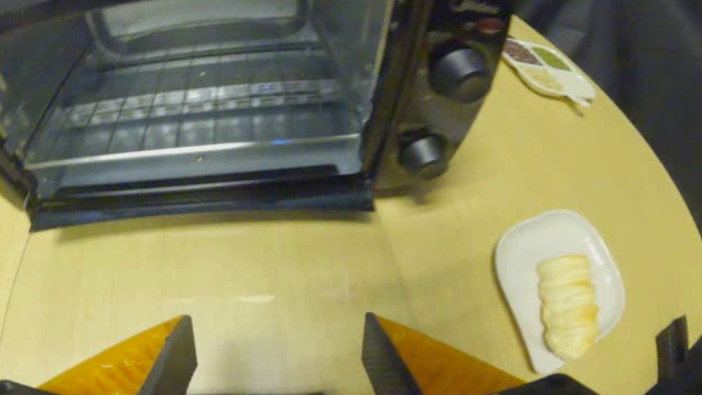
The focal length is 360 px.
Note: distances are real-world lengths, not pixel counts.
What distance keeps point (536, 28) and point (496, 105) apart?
1.839 ft

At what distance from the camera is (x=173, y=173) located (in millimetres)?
238

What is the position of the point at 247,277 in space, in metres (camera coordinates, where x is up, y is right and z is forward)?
(-0.066, -0.072, 0.244)

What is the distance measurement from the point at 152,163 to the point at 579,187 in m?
0.42

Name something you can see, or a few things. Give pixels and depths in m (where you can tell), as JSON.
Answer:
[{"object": "small white plate", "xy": [525, 249], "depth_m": 0.286}, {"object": "wire rack", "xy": [201, 106]}, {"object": "pale twisted pastry", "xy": [568, 305], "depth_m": 0.237}, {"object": "small printed card", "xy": [549, 70], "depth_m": 0.469}, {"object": "black toaster oven", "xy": [234, 74]}]

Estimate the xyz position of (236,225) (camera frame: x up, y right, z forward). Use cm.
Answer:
(-2.5, -8.7, 26.6)

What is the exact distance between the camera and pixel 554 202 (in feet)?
1.08

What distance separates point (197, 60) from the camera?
0.32 metres

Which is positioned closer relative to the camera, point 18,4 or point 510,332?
point 18,4

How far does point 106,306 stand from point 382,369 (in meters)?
0.21

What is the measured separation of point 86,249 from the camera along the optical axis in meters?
0.23

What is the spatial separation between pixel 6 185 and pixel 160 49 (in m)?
0.24

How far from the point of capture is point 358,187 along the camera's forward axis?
0.889ft

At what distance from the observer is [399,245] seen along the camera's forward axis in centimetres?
27.9

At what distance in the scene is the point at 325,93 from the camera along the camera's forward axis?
0.971 feet

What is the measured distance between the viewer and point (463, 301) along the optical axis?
0.26 metres

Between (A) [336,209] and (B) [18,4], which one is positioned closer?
(B) [18,4]

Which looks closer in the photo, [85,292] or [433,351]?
[433,351]
